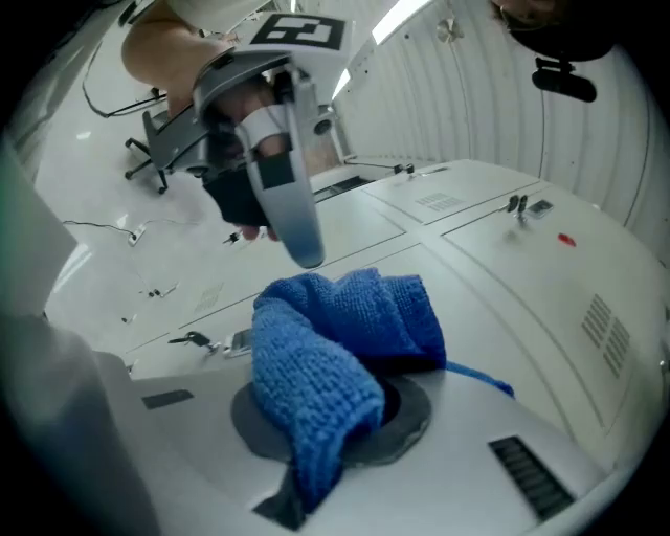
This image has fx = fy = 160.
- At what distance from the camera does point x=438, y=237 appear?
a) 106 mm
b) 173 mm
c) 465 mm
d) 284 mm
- b
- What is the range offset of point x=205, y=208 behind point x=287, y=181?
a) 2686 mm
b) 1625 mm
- b
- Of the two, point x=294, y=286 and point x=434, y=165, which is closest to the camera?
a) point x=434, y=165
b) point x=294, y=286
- b
